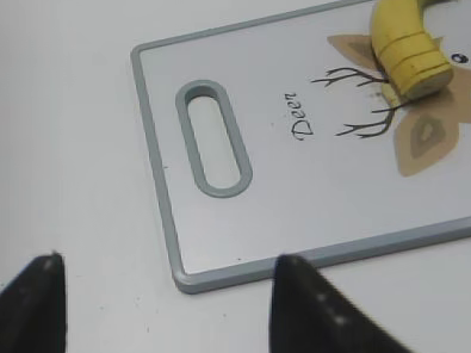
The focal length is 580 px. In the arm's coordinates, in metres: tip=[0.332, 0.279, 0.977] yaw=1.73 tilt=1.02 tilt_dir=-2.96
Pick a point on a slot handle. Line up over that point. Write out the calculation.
Slot handle: pixel (212, 138)
Spot straight below the gripper: below the image
Error right in the image: about 0.030 m
Error up in the image: about 0.215 m
Image right, in the arm's axes = (cos(yaw), sin(yaw)) = (cos(1.73), sin(1.73)) = (-0.159, 0.987)
Image up, in the arm's axes = (-sin(yaw), cos(yaw)) = (-0.987, -0.159)
Move = error right * image right + error up * image up = 0.030 * (-0.159, 0.987) + 0.215 * (-0.987, -0.159) = (-0.217, -0.005) m
Goal = tip + move = (0.332, 0.279) + (-0.217, -0.005) = (0.115, 0.274) m
Length of the move = sqrt((-0.217)^2 + (-0.005)^2) = 0.217 m
Lined up before moving (within 0.02 m)? 0.217 >= 0.02, so no
